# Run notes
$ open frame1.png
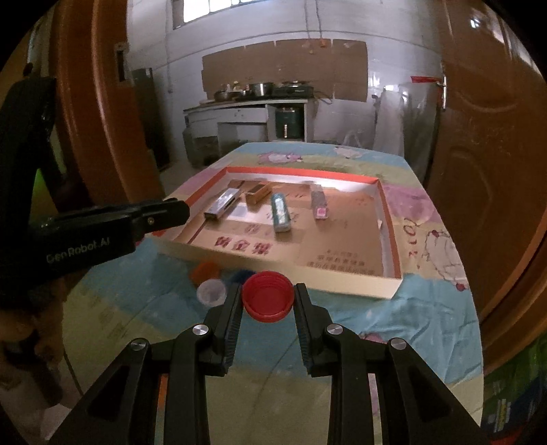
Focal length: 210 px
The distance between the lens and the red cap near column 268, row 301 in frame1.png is 115 mm.
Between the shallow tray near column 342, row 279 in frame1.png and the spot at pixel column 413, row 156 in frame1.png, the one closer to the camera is the shallow tray near column 342, row 279 in frame1.png.
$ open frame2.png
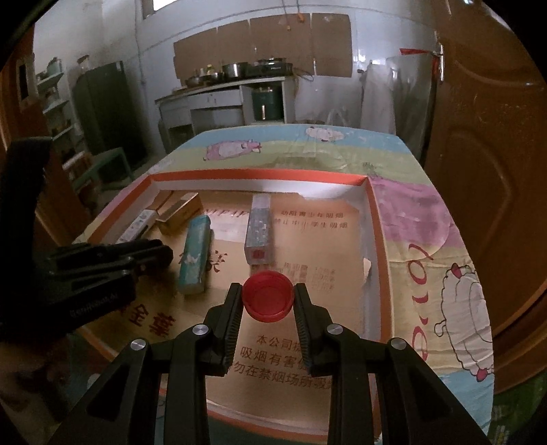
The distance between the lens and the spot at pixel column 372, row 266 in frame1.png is 222 mm.
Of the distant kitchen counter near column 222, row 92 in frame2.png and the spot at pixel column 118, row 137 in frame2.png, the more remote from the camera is the spot at pixel column 118, row 137 in frame2.png.
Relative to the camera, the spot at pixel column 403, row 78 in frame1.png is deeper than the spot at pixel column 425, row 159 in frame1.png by 295 mm.
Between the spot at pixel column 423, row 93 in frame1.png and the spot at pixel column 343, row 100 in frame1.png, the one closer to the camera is the spot at pixel column 423, row 93 in frame1.png.
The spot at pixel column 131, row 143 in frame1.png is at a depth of 298 mm.
